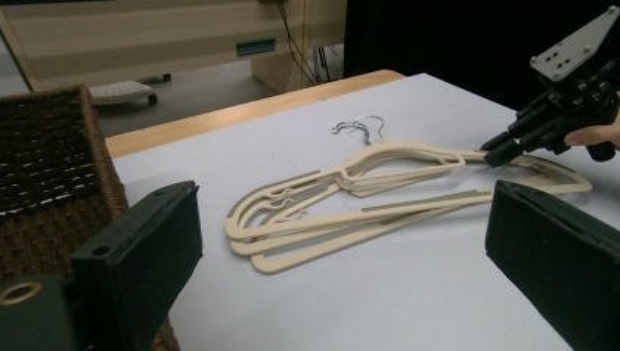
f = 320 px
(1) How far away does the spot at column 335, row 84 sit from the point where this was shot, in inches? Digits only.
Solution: 26.8
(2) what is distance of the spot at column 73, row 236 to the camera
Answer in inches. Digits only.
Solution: 11.7
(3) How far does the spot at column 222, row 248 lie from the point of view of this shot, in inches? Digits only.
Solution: 12.0
